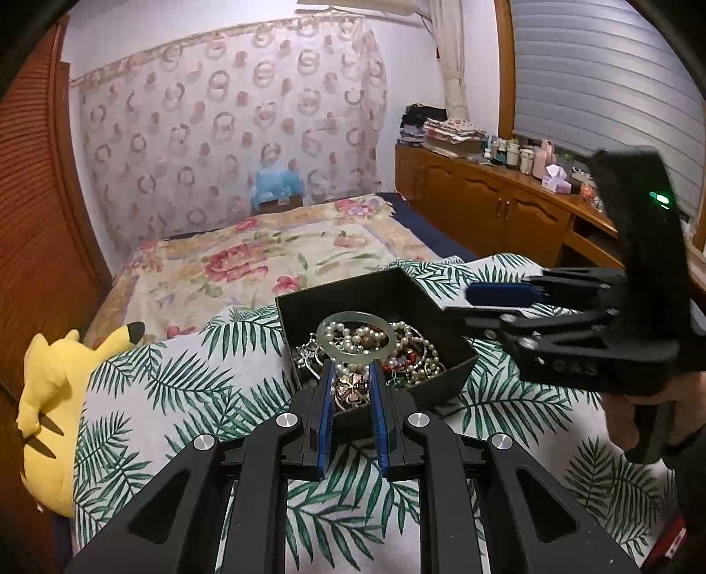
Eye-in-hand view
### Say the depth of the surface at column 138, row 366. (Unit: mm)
roughly 237 millimetres

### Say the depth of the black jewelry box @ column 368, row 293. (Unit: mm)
roughly 268 millimetres

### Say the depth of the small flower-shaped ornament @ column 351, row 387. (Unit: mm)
roughly 201 millimetres

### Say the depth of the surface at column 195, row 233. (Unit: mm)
roughly 1195 millimetres

